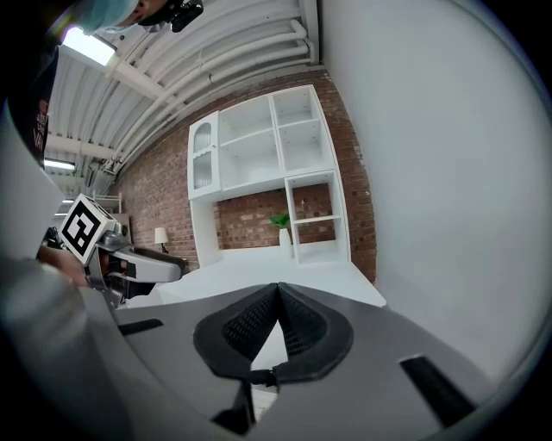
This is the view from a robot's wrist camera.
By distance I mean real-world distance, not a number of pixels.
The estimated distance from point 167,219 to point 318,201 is 1.732 m.
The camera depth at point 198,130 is 0.838 m.
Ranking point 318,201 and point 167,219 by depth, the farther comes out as point 167,219.
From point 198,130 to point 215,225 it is 0.815 m.
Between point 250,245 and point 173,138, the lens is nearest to point 250,245.
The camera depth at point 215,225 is 1.093 m.
